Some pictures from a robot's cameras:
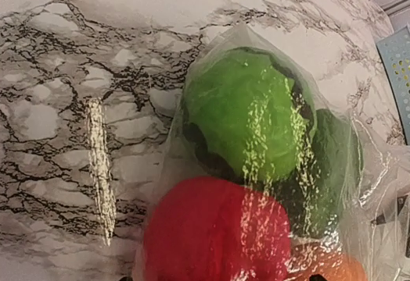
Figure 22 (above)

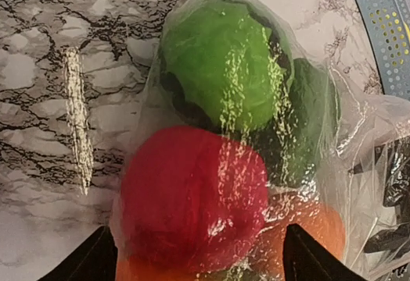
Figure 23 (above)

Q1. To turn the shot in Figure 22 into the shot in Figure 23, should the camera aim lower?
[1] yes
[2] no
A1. [1]

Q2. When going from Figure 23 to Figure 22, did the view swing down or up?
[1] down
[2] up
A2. [2]

